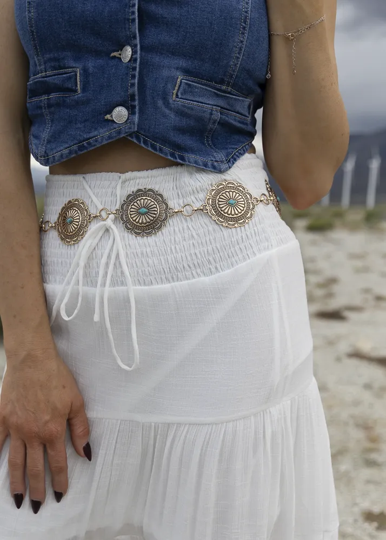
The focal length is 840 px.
how far away is the denim pocket flap @ (212, 97) from the camera in this shot
Measure in cm. No need to be exact. Leave out the unit.
=> 97
how far away is the white drawstring tie from the camera in this shot
Measure in cm. No need to be exact. Leave out the unit.
=> 94
Looking at this picture, how long is the denim pocket flap @ (212, 97) in cm? No need to be exact. Leave out the unit.
=> 9
Tell me how far it is between the denim pocket flap @ (212, 97) and the white drawstring tie @ (79, 273). Measure in cm. No need to be exact. Leave out the unit.
=> 25
